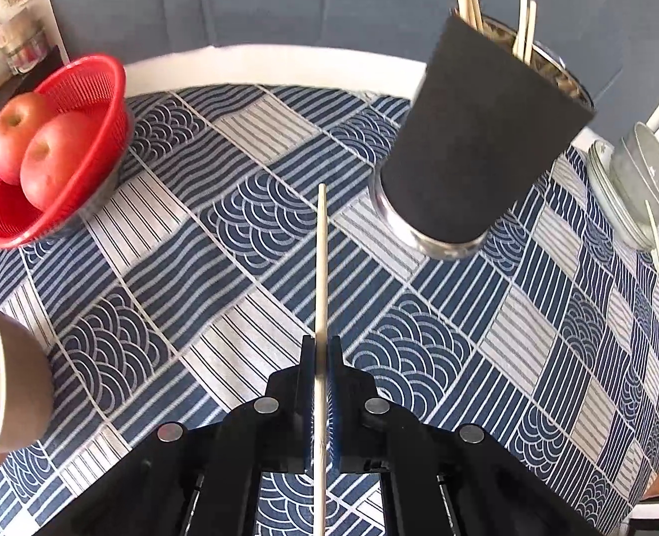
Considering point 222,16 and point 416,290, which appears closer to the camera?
point 416,290

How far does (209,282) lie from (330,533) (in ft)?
0.62

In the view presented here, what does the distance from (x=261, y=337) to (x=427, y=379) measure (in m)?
0.12

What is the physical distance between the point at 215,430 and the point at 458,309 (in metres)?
0.20

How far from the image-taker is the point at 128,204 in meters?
0.21

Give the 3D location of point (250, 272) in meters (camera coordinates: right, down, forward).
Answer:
(-0.054, 0.003, 0.209)

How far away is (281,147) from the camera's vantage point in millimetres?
261

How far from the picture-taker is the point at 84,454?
0.13 meters

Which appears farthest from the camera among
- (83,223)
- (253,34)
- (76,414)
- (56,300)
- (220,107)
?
(253,34)

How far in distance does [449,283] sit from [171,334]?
0.684ft

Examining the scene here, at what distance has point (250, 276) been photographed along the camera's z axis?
0.21 metres

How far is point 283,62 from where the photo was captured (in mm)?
343

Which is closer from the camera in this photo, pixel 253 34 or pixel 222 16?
pixel 222 16

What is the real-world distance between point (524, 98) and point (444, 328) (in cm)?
16.5

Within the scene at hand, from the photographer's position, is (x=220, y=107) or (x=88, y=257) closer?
(x=88, y=257)

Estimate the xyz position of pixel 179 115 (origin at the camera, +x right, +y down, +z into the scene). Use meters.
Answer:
(-0.151, -0.155, 0.258)

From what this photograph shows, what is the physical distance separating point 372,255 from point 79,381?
23.8 cm

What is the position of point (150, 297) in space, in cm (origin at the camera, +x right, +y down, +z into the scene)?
(-12.4, 2.1, 18.7)

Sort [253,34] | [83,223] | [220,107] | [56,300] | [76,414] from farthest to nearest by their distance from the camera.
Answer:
[253,34]
[220,107]
[83,223]
[56,300]
[76,414]

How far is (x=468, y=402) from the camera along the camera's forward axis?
7.66 inches

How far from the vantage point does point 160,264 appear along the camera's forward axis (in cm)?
19.8

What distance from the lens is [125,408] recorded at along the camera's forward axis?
154mm

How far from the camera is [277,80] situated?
33.2cm
